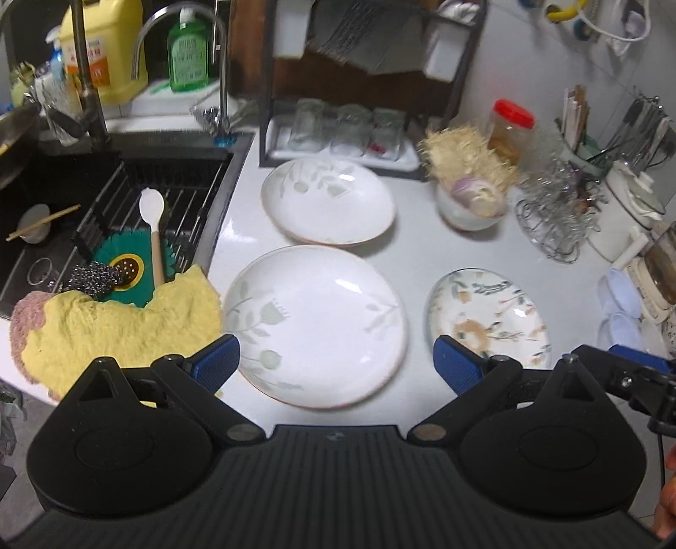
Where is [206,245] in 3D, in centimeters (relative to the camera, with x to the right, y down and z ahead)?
(-16.6, -2.5, 38.2)

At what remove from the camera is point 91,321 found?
27.2 centimetres

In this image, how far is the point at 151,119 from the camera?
0.55 m

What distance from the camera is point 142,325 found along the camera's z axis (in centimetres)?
29.6

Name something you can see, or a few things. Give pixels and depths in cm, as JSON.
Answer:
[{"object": "painted plate", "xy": [490, 317], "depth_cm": 37.4}, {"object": "counter", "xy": [422, 236], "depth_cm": 45.5}]

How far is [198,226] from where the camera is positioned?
411 mm

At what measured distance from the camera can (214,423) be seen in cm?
6.2

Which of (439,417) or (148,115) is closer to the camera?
(439,417)

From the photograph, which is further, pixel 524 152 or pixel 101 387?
pixel 524 152

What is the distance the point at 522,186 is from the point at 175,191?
707 mm

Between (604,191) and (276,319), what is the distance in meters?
0.71

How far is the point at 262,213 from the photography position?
42.9 centimetres

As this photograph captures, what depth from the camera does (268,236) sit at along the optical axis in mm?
407

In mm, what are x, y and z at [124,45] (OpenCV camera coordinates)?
(-437, -450, 416)

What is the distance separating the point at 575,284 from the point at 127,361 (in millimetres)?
688

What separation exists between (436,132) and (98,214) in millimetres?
578

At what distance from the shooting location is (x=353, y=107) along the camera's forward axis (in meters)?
0.50

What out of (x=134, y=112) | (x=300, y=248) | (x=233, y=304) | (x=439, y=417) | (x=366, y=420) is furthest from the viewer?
(x=134, y=112)
